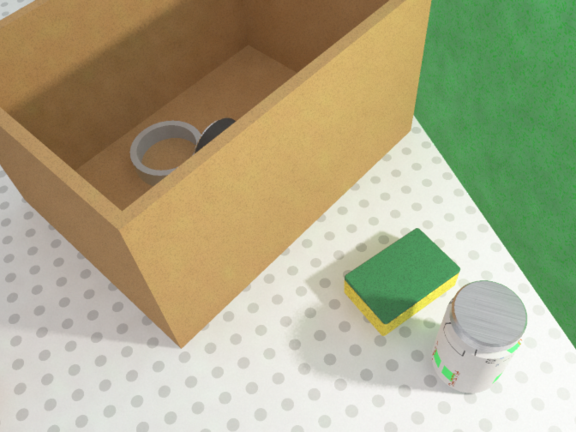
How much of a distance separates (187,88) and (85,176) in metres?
0.193

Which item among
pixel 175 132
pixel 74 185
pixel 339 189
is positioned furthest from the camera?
pixel 175 132

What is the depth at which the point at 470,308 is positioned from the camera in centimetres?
49.7

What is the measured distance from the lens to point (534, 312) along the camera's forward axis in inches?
24.03

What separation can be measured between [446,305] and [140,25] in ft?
1.583

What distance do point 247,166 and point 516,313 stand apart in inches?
10.19

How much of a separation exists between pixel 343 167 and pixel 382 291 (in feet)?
0.507

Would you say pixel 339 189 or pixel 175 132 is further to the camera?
pixel 175 132

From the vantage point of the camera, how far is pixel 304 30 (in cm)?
76.7

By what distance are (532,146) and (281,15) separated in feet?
1.415

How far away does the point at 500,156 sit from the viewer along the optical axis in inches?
39.41

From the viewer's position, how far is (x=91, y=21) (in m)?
0.658

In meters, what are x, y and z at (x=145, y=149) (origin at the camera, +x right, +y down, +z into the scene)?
(-0.186, -0.087, 0.767)

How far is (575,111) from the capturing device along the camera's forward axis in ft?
2.571

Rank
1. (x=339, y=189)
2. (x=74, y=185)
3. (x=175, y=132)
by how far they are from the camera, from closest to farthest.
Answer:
(x=74, y=185) → (x=339, y=189) → (x=175, y=132)

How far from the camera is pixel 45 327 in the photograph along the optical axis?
0.634m

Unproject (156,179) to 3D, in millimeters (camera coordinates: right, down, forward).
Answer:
(-161, -45, 721)

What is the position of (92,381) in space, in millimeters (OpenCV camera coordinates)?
(-199, 167, 596)

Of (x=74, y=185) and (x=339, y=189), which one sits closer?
(x=74, y=185)

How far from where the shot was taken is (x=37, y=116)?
671 millimetres

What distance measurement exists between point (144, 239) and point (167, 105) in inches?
15.76

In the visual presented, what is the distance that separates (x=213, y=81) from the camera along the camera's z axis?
84.2 cm
